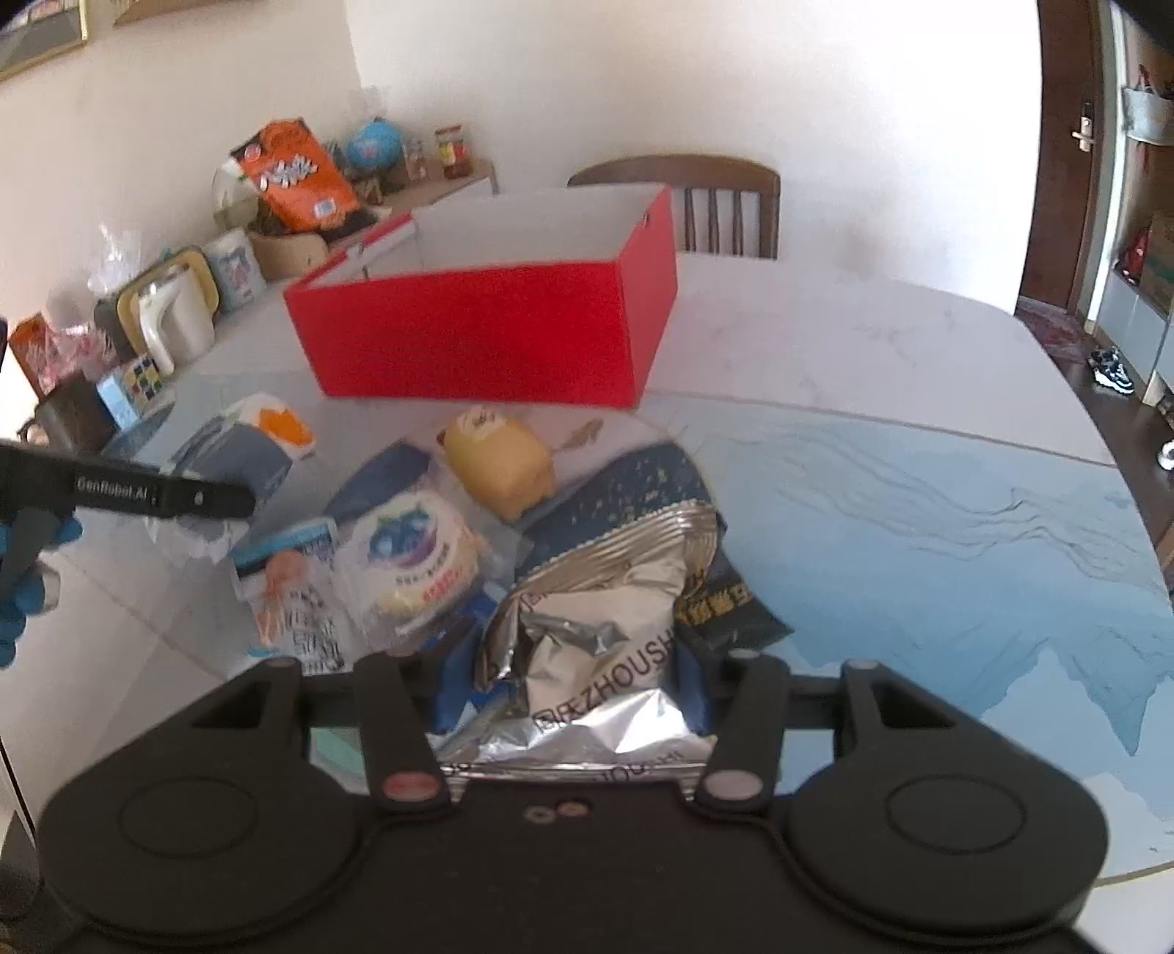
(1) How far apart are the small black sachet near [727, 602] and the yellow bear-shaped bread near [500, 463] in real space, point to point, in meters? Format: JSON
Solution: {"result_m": 0.137}
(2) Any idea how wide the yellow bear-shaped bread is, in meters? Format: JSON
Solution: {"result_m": 0.065}
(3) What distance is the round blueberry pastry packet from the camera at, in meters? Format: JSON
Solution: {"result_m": 0.239}
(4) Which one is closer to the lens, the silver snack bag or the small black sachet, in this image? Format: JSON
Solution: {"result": "silver snack bag"}
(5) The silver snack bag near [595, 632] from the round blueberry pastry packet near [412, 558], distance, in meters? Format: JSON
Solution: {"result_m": 0.137}
